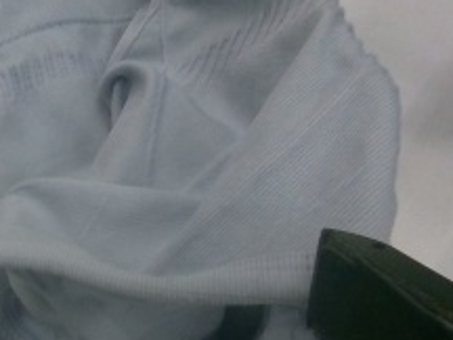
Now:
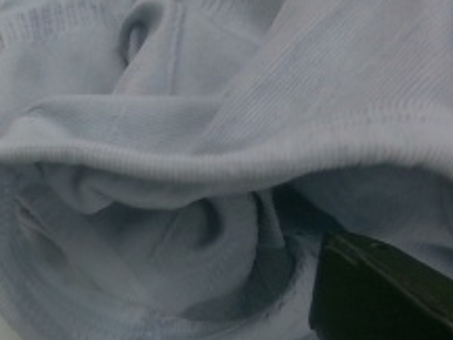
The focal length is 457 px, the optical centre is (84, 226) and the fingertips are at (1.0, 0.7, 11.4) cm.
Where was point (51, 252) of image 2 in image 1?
[40, 312]
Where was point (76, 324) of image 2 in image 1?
out of view
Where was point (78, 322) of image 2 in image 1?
out of view
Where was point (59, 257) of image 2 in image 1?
[48, 311]
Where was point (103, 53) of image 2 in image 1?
[84, 103]
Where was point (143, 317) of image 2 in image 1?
out of view
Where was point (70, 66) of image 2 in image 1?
[51, 120]
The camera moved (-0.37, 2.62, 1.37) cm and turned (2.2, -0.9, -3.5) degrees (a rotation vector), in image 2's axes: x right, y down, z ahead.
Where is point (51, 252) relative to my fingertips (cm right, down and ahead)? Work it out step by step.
Same point in image 1: (40, 312)
Lens distortion: small
With the camera's turn undone = (40, 312) rotated by (-2.2, 0.9, 3.5) degrees = (41, 328)
Disparity in y = 328 − 252 = 76 px
Pixels from centre = 328 − 226 = 102 px
Depth = (focal length × move down − pixels from centre × move ahead) / disparity = (457 × 2.62 − 102 × 1.37) / 76 = (1197.34 − 139.74) / 76 = 1057.6 / 76 = 13.9 cm
Right of the camera = (x − centre x) × depth / focal length = (51 − 84) × 13.9 / 457 = -1.0 cm
Down from the camera = (y − centre y) × depth / focal length = (252 − 226) × 13.9 / 457 = 0.8 cm
From the fingertips = (right, down, depth) − fingertips = (-1.0, 0.8, 13.9) − (1.0, 0.7, 11.4) = (-2.0, 0.1, 2.5) cm
Between the fingers? no
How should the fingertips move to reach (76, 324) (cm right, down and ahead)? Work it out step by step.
Same point in image 1: out of view, so can't triangulate
Depth ≈ 14.3 cm
Right of the camera = (x − centre x) × depth / focal length = (76 − 84) × 14.3 / 457 = -0.3 cm
Down from the camera = (y − centre y) × depth / focal length = (324 − 226) × 14.3 / 457 = 3.1 cm
From the fingertips = (right, down, depth) − fingertips = (-0.3, 3.1, 14.3) − (1.0, 0.7, 11.4) = (-1.3, 2.4, 2.9) cm
Between the fingers? no
